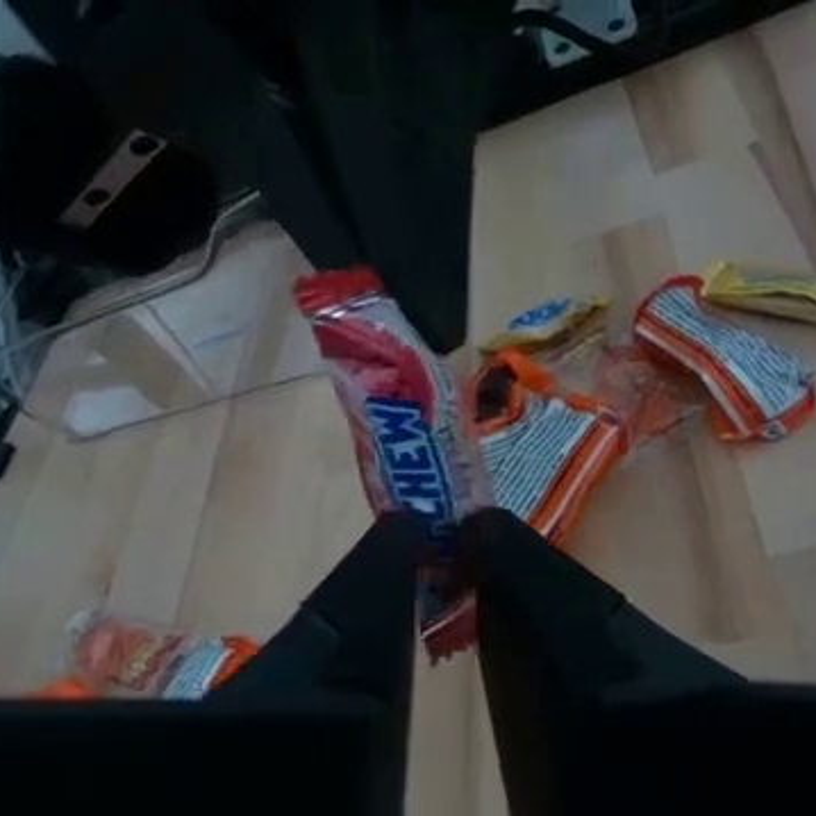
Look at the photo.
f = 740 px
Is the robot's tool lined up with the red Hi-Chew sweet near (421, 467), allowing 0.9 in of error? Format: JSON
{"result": true}
